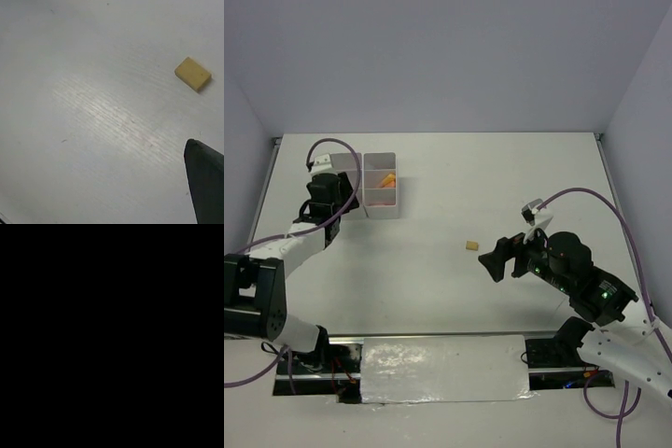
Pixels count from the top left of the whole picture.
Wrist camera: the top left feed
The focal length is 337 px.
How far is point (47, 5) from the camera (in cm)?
44.9
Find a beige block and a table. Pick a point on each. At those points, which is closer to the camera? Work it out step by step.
Beige block: at (193, 73), depth ≈ 34.8 cm
Table: at (77, 13), depth ≈ 43.0 cm
Comparison: 34.8 < 43.0
Closer: beige block
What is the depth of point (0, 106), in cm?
42.4
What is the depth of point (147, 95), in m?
0.368
